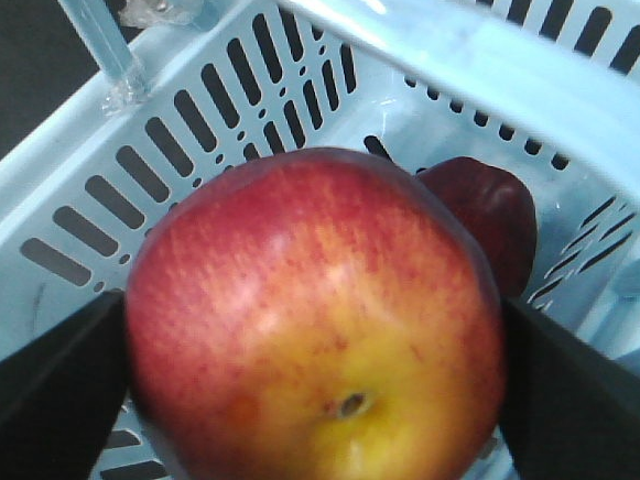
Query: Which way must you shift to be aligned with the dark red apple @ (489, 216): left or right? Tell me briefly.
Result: My answer: right.
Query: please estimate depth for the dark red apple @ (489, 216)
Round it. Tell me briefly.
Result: The dark red apple @ (489, 216) sits about 0.24 meters away.
